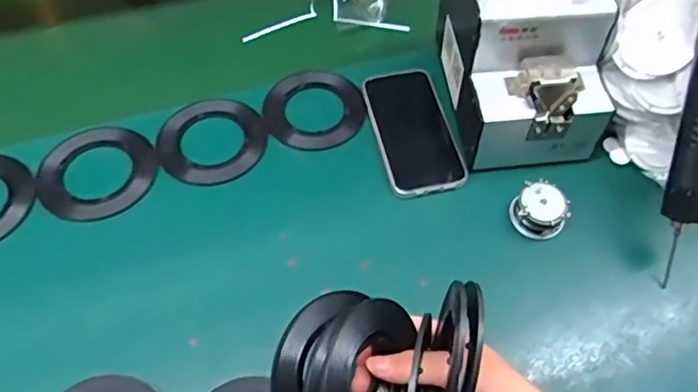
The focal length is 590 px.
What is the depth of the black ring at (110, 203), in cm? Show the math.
Endpoints: (37, 173), (157, 173)
Physical size ≈ 11.0 cm
Apparent size = 157 - 37 = 120 px
Depth = focal length · physical size / apparent size = 590 · 11.0 / 120 = 54.1 cm
